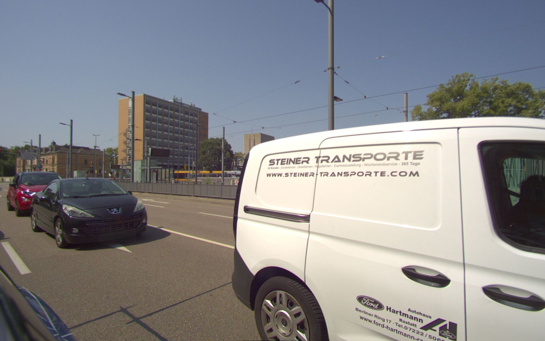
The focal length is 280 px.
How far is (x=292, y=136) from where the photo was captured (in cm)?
237

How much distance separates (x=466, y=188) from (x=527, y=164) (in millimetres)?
280

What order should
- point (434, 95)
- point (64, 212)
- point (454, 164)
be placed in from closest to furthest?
1. point (454, 164)
2. point (434, 95)
3. point (64, 212)

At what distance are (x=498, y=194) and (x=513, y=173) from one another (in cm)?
14

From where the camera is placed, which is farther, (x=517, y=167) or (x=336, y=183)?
(x=336, y=183)

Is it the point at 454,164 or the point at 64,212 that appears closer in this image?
the point at 454,164

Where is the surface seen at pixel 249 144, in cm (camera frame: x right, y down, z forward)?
(-18, -23, 264)

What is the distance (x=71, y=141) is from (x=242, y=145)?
4501 cm

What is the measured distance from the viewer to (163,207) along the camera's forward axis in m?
14.0

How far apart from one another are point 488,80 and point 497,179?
482 millimetres

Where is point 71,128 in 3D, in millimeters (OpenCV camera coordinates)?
(-26953, -5479, 38795)

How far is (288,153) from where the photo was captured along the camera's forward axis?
2.34m

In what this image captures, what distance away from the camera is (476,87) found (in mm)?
1503

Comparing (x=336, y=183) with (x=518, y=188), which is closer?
(x=518, y=188)

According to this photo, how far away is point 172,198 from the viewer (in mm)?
19653

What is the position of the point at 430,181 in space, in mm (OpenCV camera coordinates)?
(873, 63, 1523)

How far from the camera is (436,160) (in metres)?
1.60

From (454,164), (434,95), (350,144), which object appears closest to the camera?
(454,164)

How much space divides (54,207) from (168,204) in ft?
33.6

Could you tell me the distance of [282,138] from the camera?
245cm

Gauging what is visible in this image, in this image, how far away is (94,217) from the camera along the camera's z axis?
5612 millimetres

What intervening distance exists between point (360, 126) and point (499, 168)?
801mm

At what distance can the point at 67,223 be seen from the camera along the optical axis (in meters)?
5.53
